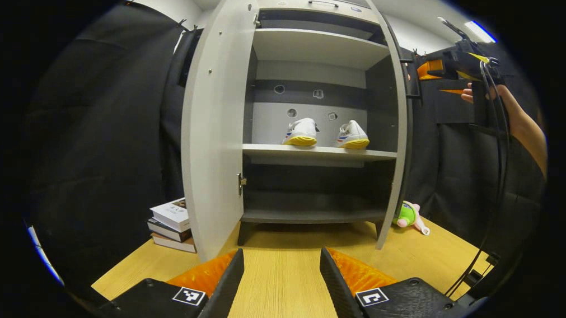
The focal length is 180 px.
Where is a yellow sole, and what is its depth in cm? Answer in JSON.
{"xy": [305, 141], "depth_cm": 42.6}
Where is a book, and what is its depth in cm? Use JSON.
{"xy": [186, 246], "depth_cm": 43.6}
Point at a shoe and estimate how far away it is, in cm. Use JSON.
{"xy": [353, 140], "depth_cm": 43.2}
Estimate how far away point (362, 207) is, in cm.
56.4
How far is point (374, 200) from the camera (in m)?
0.621
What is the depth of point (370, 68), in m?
0.579
